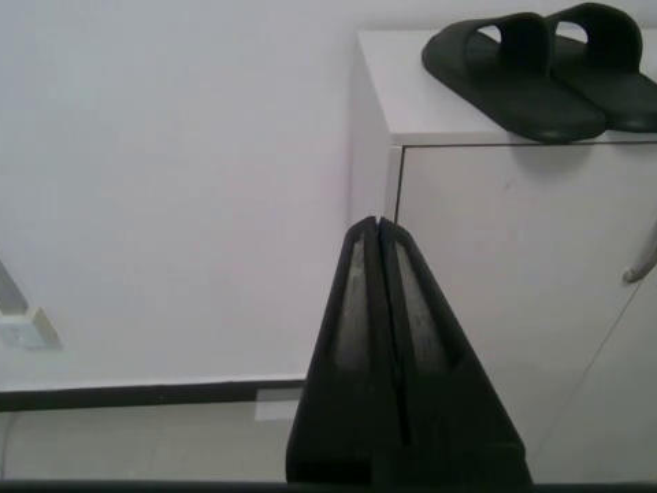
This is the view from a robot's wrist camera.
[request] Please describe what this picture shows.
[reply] A black gripper is seen in front of a white wall and a white cabinet that has a pair of dark slide sandals resting on top.
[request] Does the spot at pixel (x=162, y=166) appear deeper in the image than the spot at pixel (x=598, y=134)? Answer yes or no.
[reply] yes
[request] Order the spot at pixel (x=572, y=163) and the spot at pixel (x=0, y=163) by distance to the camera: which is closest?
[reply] the spot at pixel (x=572, y=163)
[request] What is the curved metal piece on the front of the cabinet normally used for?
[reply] Pulling the door open
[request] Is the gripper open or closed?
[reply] It is closed.
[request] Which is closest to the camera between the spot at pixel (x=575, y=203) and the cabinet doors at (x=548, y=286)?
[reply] the spot at pixel (x=575, y=203)
